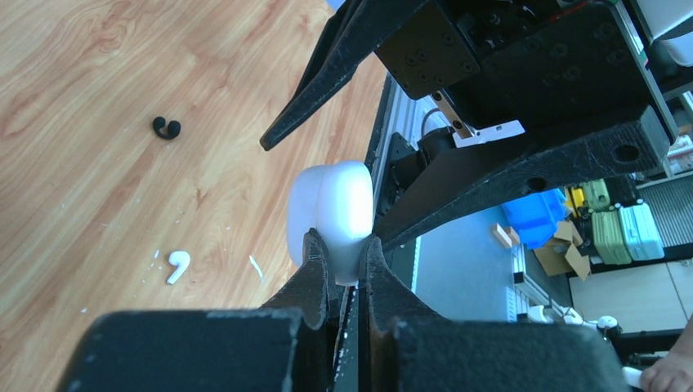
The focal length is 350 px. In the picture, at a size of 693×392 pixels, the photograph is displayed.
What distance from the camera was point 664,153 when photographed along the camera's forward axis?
0.396 feet

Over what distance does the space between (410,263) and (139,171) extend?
424 millimetres

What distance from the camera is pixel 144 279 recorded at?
0.32 metres

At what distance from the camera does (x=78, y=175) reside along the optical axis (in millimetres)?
308

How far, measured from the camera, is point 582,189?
3.84 metres

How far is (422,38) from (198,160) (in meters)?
0.32

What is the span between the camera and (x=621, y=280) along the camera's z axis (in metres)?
3.47

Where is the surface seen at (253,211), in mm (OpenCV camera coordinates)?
(-119, 15, 423)

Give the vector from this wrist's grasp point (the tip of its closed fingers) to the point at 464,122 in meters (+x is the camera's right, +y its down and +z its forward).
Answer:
(0.058, -0.057, 0.031)

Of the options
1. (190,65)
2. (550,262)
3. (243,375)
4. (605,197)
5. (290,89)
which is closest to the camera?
(243,375)

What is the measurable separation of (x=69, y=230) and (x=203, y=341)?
341mm

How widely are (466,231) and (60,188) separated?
70.3 cm

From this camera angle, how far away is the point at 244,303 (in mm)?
378

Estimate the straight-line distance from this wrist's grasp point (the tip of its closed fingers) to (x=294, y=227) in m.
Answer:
0.03

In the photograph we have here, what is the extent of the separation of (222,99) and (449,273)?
1.645 ft

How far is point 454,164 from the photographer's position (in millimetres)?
174

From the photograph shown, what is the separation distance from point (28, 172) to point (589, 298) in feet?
14.42

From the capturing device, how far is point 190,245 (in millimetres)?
358

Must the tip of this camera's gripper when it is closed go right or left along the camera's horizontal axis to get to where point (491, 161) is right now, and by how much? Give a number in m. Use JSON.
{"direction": "right", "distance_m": 0.062}

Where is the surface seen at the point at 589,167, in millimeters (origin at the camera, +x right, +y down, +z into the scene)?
(89, -12, 132)

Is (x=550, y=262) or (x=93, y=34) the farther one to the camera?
(x=550, y=262)

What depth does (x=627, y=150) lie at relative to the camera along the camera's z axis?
0.12 metres

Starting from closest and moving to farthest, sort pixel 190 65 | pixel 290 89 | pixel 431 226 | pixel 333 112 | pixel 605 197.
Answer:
pixel 431 226
pixel 190 65
pixel 290 89
pixel 333 112
pixel 605 197

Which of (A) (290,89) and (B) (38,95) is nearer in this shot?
(B) (38,95)

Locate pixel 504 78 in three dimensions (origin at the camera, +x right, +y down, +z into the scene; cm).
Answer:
(6.1, -4.9, 14.2)

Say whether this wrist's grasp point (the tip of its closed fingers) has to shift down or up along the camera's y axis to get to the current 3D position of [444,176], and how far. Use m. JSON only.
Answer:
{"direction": "up", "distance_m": 0.028}

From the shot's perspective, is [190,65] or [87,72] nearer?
[87,72]
